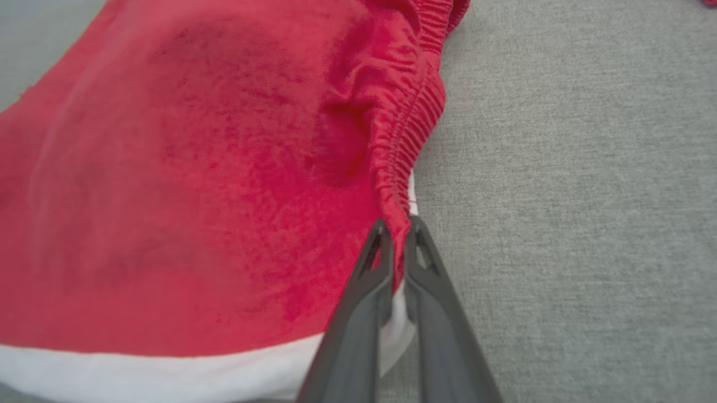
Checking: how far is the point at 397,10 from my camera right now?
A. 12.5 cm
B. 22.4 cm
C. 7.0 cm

A.

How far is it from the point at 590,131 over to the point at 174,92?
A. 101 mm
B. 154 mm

B.

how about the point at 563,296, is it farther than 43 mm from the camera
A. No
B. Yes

B.

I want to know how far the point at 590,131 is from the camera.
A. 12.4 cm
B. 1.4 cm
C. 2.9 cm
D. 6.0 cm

A.

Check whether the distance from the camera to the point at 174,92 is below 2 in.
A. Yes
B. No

B.

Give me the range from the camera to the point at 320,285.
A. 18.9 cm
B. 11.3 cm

B.

